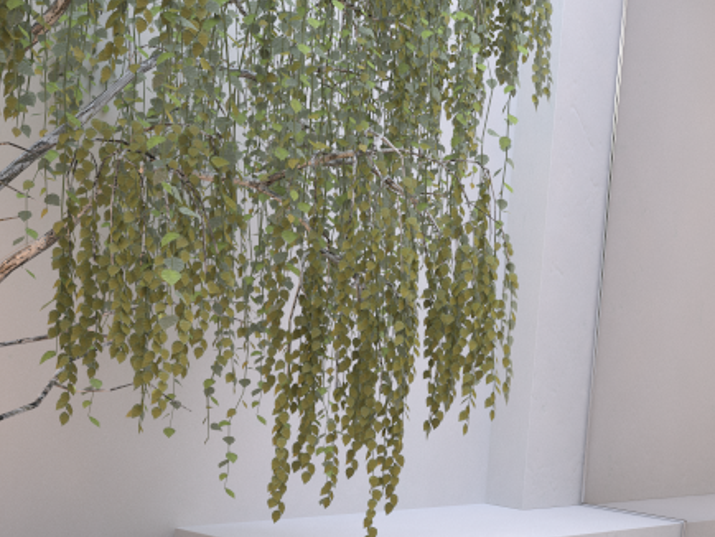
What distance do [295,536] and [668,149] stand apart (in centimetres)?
185

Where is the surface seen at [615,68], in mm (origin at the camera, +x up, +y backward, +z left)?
(750, -5260, -866)

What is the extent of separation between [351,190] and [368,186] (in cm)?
4

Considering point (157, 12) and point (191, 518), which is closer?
point (157, 12)

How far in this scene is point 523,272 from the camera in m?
5.14

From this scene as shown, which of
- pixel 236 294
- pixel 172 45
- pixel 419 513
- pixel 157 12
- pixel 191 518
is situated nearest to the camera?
pixel 172 45

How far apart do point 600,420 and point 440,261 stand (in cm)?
232

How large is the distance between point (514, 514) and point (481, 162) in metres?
1.95

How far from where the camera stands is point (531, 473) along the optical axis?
16.7 ft

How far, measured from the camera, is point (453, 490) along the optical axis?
511 centimetres

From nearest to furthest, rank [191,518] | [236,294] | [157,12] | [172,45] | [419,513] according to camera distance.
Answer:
[172,45] < [236,294] < [157,12] < [191,518] < [419,513]

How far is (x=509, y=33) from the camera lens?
3.57 m

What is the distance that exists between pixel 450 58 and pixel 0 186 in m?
0.98

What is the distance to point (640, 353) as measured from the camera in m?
5.07

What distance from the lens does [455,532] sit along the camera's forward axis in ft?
14.8

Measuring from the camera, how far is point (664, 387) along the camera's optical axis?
496 centimetres

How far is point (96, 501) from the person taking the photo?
4345 mm

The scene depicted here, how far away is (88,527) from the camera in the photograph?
14.2 ft

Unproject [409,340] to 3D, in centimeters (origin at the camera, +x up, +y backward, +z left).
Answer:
(-14, -289, -9)

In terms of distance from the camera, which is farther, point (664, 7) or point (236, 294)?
point (664, 7)

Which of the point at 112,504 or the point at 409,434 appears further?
the point at 409,434

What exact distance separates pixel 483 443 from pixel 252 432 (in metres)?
0.91

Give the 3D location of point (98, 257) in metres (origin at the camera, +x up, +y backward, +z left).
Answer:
(0.01, -2.88, 0.43)
